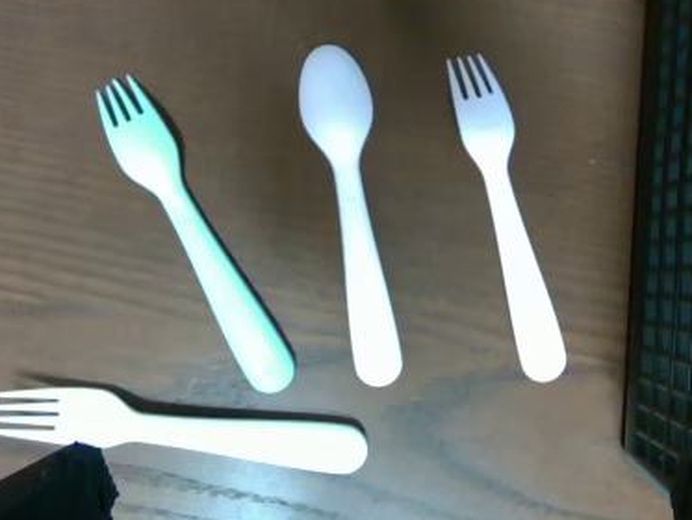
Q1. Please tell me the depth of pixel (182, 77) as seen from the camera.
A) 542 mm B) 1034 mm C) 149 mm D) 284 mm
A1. D

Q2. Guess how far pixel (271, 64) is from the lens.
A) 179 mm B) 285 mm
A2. B

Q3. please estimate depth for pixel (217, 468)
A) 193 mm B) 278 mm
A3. B

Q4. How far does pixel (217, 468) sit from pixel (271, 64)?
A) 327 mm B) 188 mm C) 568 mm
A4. B

